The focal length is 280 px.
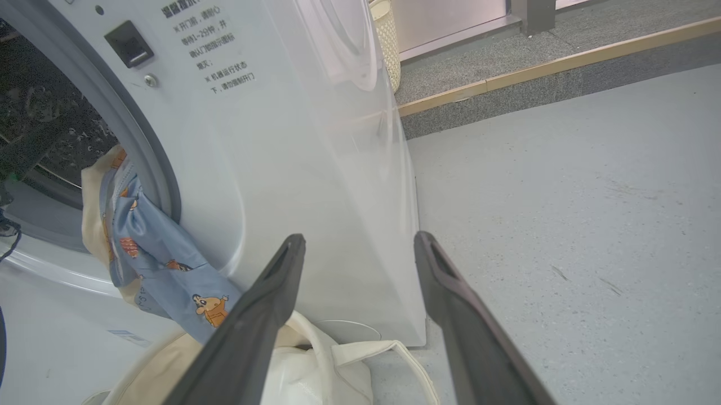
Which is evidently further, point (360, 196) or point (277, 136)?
point (360, 196)

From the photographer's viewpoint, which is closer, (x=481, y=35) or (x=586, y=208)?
(x=586, y=208)

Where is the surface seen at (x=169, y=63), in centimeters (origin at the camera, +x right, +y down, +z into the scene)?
(-12.0, -8.9, 17.4)

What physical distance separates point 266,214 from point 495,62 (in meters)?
0.874

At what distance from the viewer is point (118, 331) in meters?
0.517

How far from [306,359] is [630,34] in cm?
105.8

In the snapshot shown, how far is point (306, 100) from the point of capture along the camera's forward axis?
16.9 centimetres

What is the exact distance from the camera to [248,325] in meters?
0.069

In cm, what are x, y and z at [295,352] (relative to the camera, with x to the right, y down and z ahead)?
(-8.7, 21.2, 38.7)

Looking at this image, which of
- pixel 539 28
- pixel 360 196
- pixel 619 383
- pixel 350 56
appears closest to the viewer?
pixel 360 196

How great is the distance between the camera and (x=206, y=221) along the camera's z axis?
287 mm

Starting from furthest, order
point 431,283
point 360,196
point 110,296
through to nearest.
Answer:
point 110,296 → point 360,196 → point 431,283

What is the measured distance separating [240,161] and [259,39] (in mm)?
87

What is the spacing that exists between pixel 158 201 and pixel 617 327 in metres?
0.607

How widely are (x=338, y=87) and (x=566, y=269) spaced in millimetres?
491

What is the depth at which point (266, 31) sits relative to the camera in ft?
0.474

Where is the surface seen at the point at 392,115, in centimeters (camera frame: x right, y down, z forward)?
(6.5, -16.5, 52.6)

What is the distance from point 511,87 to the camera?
76.3 centimetres

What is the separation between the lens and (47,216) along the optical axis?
0.340 metres

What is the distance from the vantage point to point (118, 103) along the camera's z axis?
0.197 metres

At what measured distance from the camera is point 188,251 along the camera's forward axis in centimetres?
28.3

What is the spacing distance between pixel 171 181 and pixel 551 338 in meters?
0.528

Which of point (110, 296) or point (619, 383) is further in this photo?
point (110, 296)
